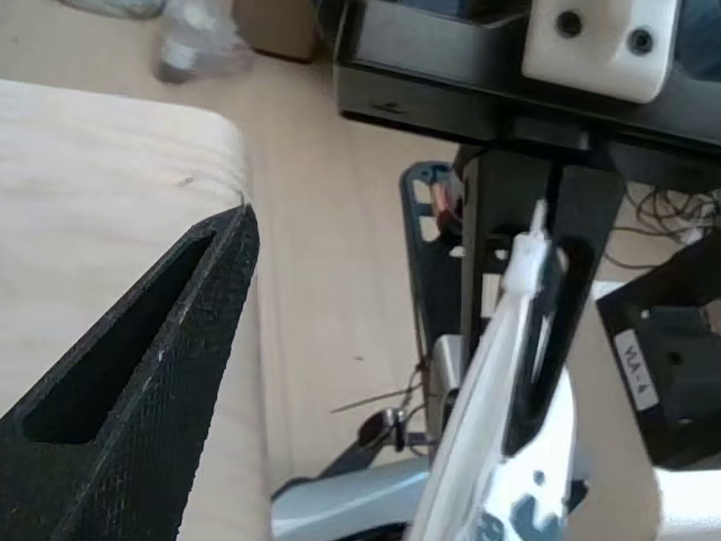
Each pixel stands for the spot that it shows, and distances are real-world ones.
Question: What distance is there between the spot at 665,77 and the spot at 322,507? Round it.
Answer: 27 inches

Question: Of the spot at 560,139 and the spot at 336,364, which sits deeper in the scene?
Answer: The spot at 336,364

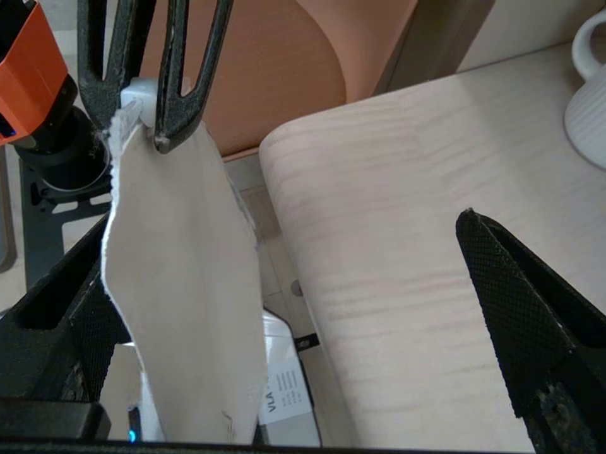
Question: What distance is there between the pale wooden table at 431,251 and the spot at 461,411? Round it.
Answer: 4 inches

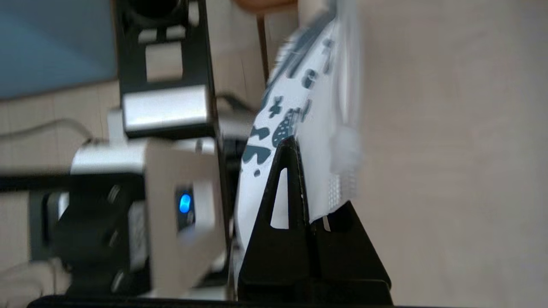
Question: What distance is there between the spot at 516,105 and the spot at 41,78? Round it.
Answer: 55 inches

